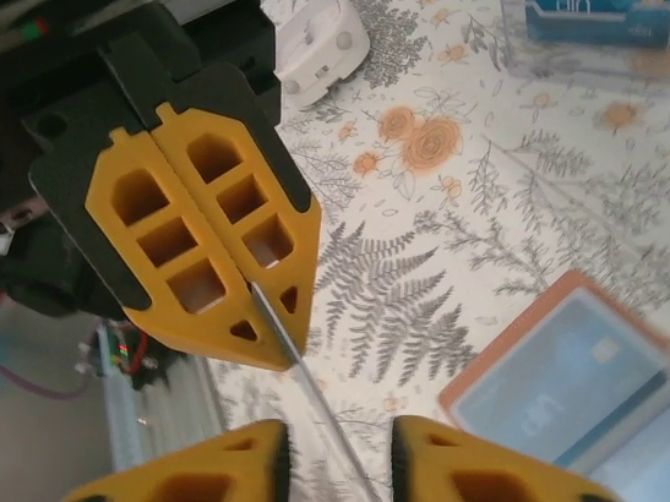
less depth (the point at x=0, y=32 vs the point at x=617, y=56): the point at x=0, y=32
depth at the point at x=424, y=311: 30.2 cm
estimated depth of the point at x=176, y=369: 43.1 cm
